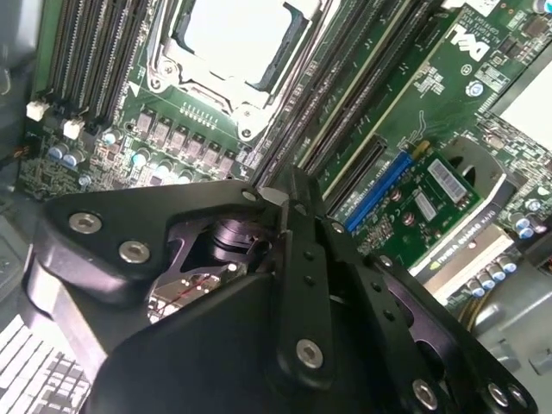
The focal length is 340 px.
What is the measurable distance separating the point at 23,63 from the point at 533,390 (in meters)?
0.342

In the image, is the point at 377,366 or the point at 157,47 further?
the point at 157,47

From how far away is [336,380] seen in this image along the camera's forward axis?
0.224ft

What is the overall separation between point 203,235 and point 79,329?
0.051 m

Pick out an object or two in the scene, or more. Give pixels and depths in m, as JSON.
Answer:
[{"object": "CPU socket", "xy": [234, 44], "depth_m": 0.167}]

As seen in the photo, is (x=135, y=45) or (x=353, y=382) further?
(x=135, y=45)

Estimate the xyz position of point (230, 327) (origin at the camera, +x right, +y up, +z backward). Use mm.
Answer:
(-9, -25, -70)

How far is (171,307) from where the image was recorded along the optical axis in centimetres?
22.5

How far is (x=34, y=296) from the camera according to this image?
0.248 ft

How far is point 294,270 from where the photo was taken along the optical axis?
0.087 m

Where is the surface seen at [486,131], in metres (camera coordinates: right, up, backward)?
(0.119, 0.041, -0.190)

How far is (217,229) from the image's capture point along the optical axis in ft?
0.370

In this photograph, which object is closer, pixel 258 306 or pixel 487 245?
pixel 258 306

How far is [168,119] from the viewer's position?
0.196 metres

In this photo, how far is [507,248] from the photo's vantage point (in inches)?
8.97

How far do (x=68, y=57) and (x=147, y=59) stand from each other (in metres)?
0.044

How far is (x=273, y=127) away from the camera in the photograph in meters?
0.195

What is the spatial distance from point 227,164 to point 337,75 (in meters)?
0.081
